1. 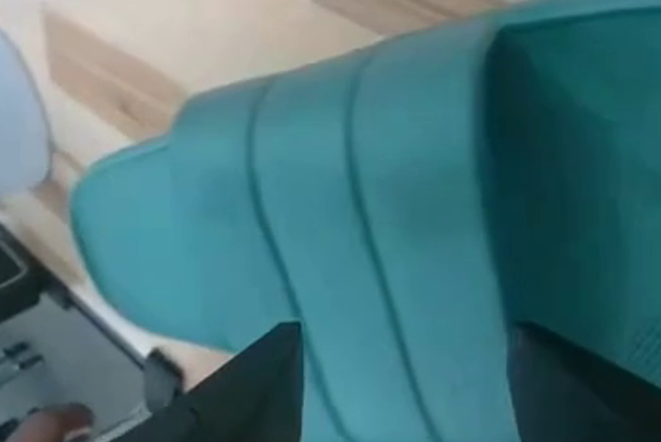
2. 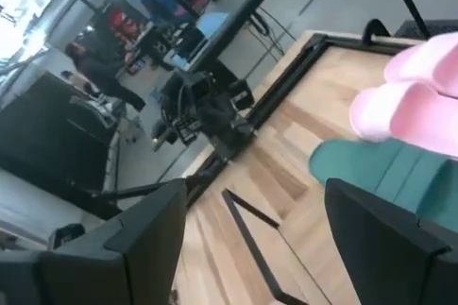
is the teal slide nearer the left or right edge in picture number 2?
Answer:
right
